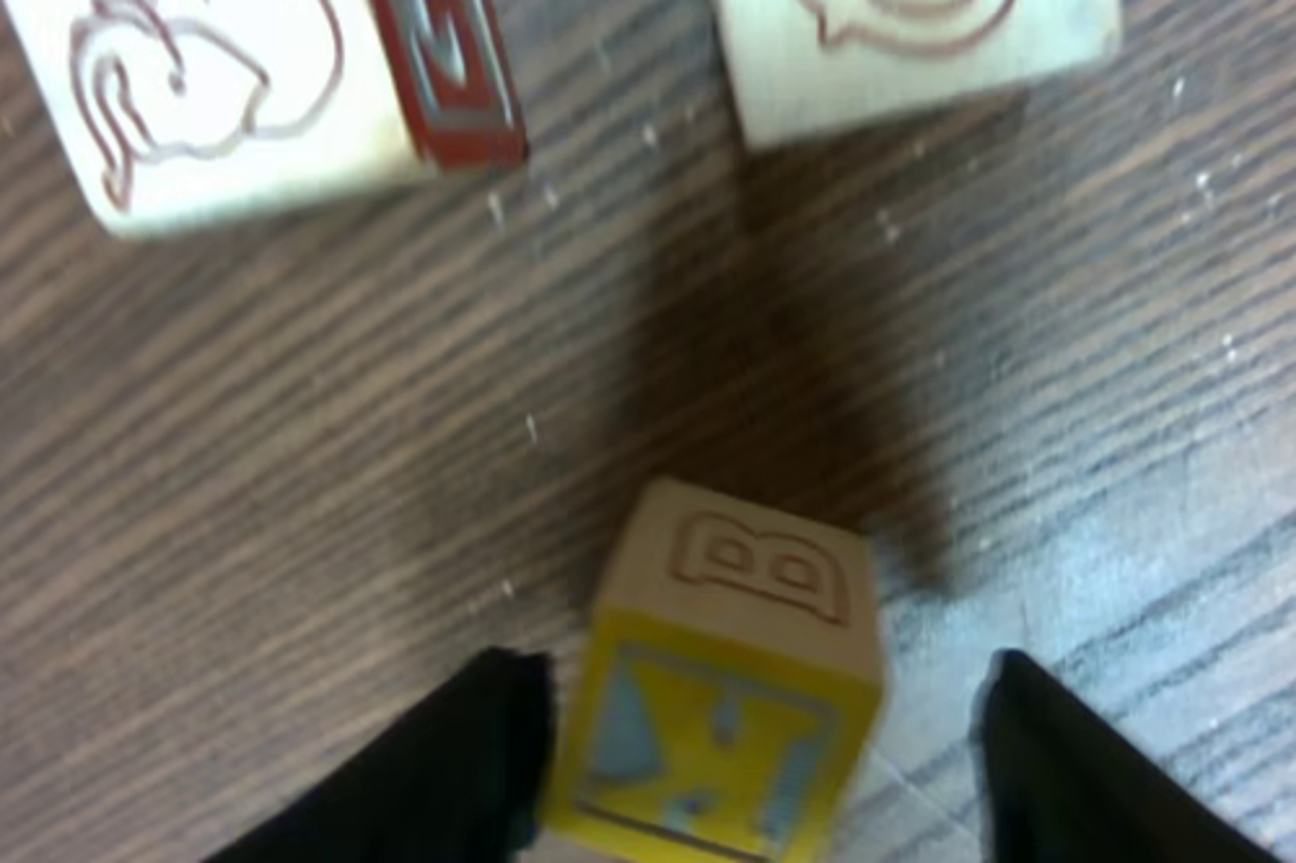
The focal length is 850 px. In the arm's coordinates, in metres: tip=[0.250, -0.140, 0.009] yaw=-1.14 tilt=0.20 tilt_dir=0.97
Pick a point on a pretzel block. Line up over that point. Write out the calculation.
Pretzel block: at (879, 22)
Going straight down, the gripper lands at: (728, 697)
Gap right in the picture ≈ 0.013 m
Gap up in the picture ≈ 0.068 m
Picture right, in the arm's axes = (cos(yaw), sin(yaw)) = (cos(-1.14), sin(-1.14)) = (0.418, -0.909)
Picture up, in the arm's axes = (-sin(yaw), cos(yaw)) = (0.909, 0.418)
Move = gap right · picture right + gap up · picture up = 0.013 · (0.418, -0.909) + 0.068 · (0.909, 0.418) = (0.067, 0.017) m
Target = tip + move = (0.250, -0.140) + (0.067, 0.017) = (0.317, -0.123) m
Length of the move = √(0.067² + 0.017²) = 0.069 m
Lined up before moving (within 0.02 m)? 0.069 ≥ 0.02, so no
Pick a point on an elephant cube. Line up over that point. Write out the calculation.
Elephant cube: at (729, 693)
Going straight down, the gripper lands at: (728, 697)
Gap right in the picture ≈ 0.001 m
Gap up in the picture ≈ 0.007 m
Picture right, in the arm's axes = (cos(yaw), sin(yaw)) = (cos(-1.14), sin(-1.14)) = (0.418, -0.909)
Picture up, in the arm's axes = (-sin(yaw), cos(yaw)) = (0.909, 0.418)
Move = gap right · picture right + gap up · picture up = 0.001 · (0.418, -0.909) + 0.007 · (0.909, 0.418) = (0.007, 0.002) m
Target = tip + move = (0.250, -0.140) + (0.007, 0.002) = (0.257, -0.138) m
Length of the move = √(0.007² + 0.002²) = 0.007 m
Lined up before moving (within 0.02 m)? 0.007 < 0.02, so yes
